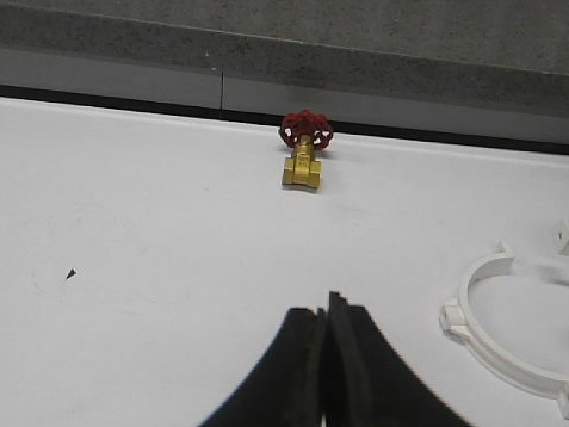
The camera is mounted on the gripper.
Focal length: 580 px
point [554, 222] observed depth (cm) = 52.9
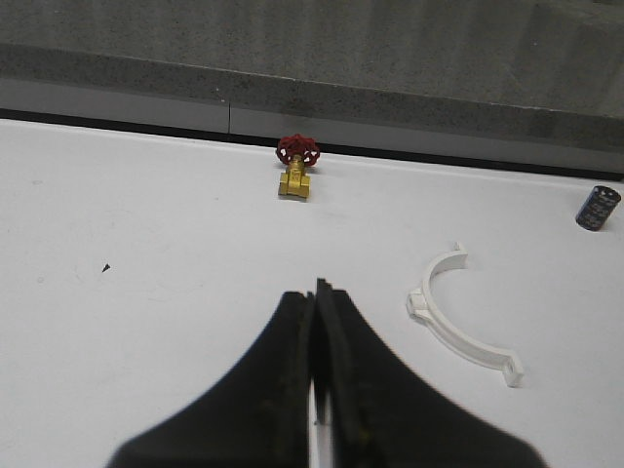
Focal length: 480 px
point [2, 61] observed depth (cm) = 53.9
